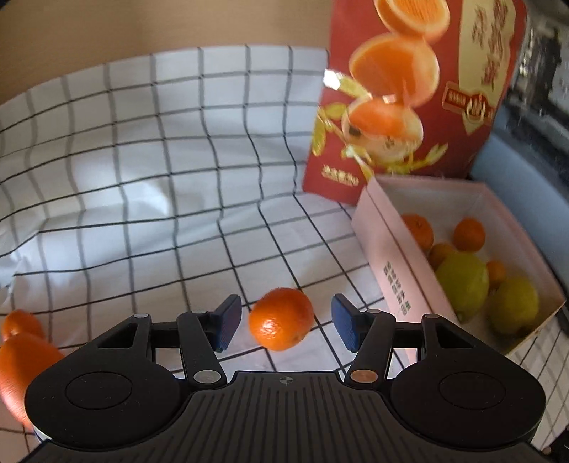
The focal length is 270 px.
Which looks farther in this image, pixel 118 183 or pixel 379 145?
pixel 379 145

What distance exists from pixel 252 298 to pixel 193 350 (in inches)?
5.70

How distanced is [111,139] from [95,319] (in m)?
0.161

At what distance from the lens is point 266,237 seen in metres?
0.264

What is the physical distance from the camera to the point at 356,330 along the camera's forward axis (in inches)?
4.04

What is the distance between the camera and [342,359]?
0.188 m

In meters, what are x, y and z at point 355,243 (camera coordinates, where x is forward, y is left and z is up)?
(0.271, -0.072, -0.009)

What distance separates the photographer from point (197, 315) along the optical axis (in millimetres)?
98

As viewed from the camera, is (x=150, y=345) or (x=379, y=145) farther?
(x=379, y=145)

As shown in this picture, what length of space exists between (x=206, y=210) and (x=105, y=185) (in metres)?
0.100

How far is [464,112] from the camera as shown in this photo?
223 mm

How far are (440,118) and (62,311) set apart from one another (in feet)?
1.367

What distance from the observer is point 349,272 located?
246 millimetres

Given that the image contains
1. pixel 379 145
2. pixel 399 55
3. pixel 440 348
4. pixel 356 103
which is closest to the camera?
pixel 440 348

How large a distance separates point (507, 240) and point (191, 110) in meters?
0.403

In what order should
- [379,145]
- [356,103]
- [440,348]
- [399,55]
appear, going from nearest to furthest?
[440,348] < [399,55] < [356,103] < [379,145]

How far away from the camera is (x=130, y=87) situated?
19.6cm

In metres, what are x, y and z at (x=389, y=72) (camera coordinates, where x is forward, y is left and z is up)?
(0.197, -0.095, 0.149)

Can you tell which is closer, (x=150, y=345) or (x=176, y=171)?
(x=150, y=345)

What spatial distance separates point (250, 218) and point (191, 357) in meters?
0.216

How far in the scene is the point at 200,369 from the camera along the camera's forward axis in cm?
6.4

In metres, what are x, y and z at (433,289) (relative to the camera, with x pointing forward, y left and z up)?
(0.164, -0.104, -0.038)

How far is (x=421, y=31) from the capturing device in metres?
0.163
